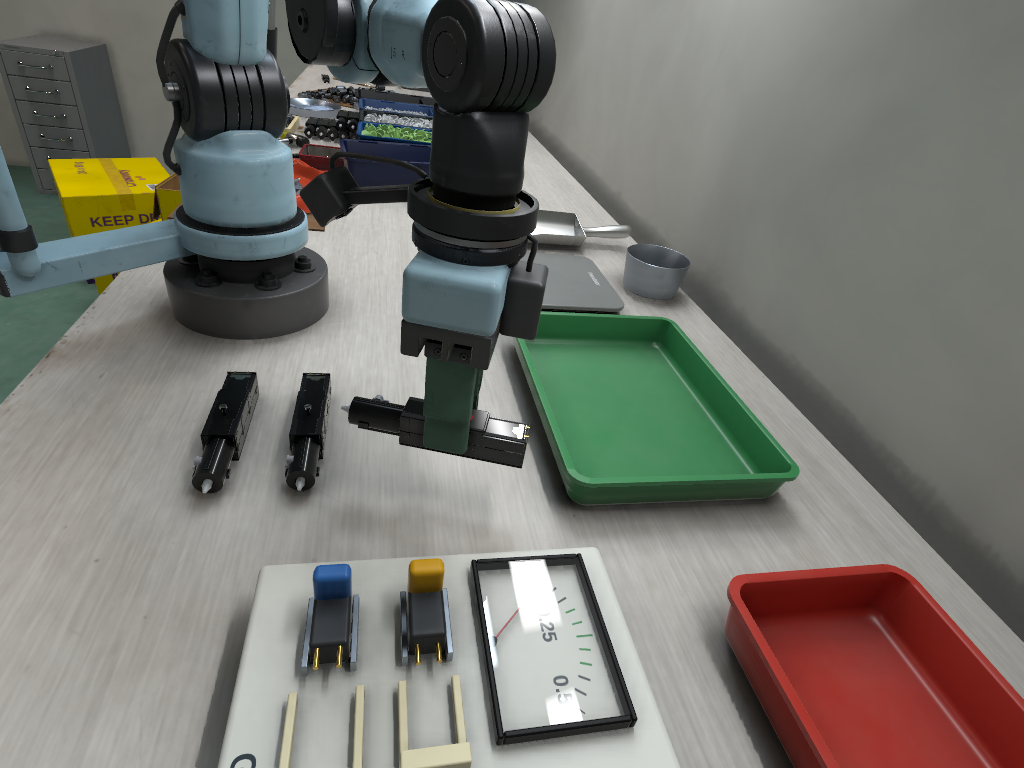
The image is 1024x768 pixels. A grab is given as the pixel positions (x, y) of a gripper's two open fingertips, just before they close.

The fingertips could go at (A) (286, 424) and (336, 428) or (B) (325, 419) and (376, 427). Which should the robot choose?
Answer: A

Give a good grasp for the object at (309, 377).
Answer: [[279, 434], [339, 434]]

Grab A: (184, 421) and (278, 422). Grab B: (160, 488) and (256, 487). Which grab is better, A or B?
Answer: A

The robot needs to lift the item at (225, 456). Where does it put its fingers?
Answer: [[195, 435], [259, 435]]

